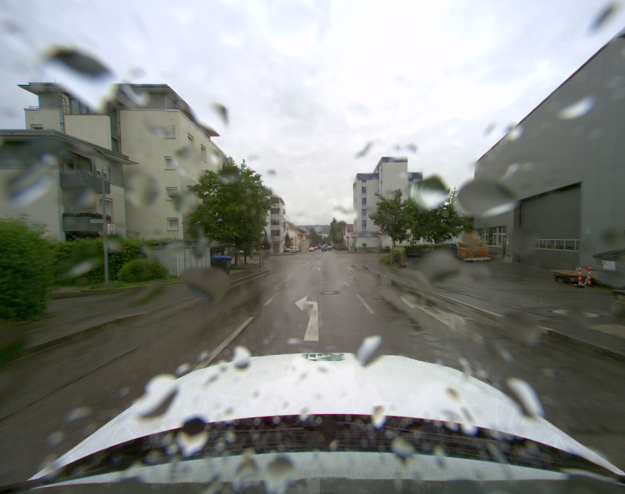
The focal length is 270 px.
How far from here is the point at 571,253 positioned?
49.9 ft

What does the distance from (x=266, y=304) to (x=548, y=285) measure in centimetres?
1125

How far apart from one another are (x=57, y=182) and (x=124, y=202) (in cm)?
728

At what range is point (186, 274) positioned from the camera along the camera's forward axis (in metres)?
17.9

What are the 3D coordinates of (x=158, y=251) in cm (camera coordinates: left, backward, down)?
(933, -1645, 28)

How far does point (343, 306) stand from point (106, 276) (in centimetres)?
1399

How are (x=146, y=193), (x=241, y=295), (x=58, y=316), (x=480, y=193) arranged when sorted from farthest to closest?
(x=480, y=193) → (x=146, y=193) → (x=241, y=295) → (x=58, y=316)

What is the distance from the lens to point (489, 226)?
27584mm

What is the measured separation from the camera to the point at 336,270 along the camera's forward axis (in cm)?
2222

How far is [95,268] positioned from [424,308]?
16479 millimetres

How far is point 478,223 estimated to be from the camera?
30.9m

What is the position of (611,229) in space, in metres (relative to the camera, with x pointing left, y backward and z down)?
(-13.71, -11.89, -0.78)

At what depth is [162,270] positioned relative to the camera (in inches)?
558

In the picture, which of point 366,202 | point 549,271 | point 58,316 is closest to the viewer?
point 58,316

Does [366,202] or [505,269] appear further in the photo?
[366,202]

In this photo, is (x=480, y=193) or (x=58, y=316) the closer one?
(x=58, y=316)

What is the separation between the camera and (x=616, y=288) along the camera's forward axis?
17.8ft

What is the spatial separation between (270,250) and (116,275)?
52558 millimetres

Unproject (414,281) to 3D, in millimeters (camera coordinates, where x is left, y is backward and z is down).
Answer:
(-5229, -13483, 1751)

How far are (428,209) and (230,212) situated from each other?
31539 mm

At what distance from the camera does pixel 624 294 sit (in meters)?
5.31

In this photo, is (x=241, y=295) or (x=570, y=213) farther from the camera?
(x=570, y=213)

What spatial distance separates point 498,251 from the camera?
2513 centimetres
